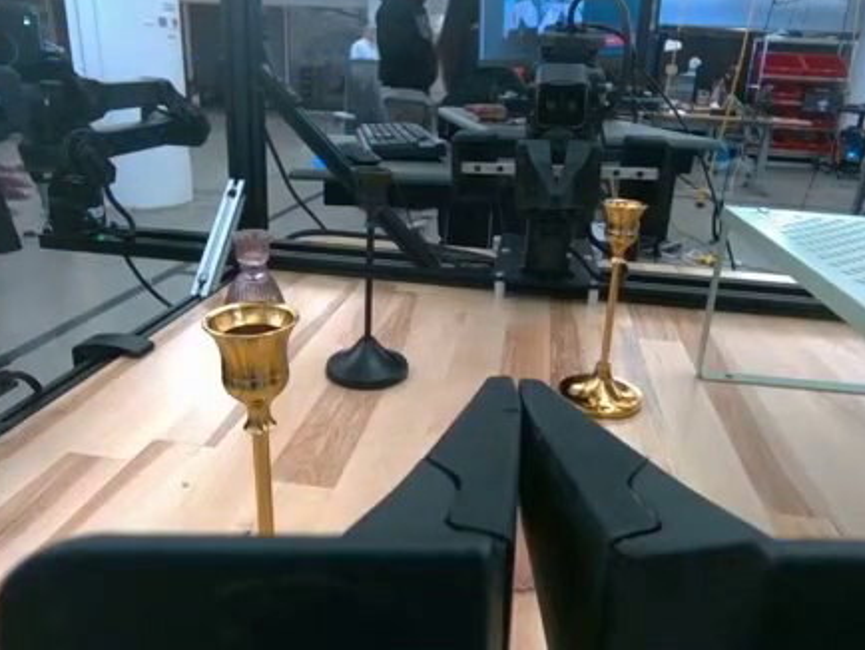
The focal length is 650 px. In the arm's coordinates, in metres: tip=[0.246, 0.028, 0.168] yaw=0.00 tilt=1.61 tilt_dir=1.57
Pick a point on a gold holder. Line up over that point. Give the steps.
Gold holder: at (248, 327)
Spot straight below the gripper: below the picture
Error right in the picture ≈ -0.085 m
Error up in the picture ≈ 0.124 m
Picture right, in the arm's axes = (cos(yaw), sin(yaw)) = (cos(0.00), sin(0.00)) = (1.000, 0.000)
Picture up, in the arm's axes = (-sin(yaw), cos(yaw)) = (0.000, 1.000)
Move = error right · picture right + error up · picture up = -0.085 · (1.000, 0.000) + 0.124 · (0.000, 1.000) = (-0.085, 0.124) m
Target = tip + move = (0.246, 0.028) + (-0.085, 0.124) = (0.161, 0.152) m
Length of the move = √((-0.085)² + 0.124²) = 0.150 m
Lined up before the move (within 0.02 m)? 0.150 ≥ 0.02, so no
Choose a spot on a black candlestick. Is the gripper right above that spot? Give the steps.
Black candlestick: at (367, 367)
Spot straight below the gripper: below the picture
Error right in the picture ≈ -0.072 m
Error up in the picture ≈ 0.383 m
Picture right, in the arm's axes = (cos(yaw), sin(yaw)) = (cos(0.00), sin(0.00)) = (1.000, 0.000)
Picture up, in the arm's axes = (-sin(yaw), cos(yaw)) = (0.000, 1.000)
Move = error right · picture right + error up · picture up = -0.072 · (1.000, 0.000) + 0.383 · (0.000, 1.000) = (-0.072, 0.383) m
Target = tip + move = (0.246, 0.028) + (-0.072, 0.383) = (0.174, 0.411) m
Length of the move = √((-0.072)² + 0.383²) = 0.390 m
Lined up (within 0.02 m)? 0.390 ≥ 0.02, so no
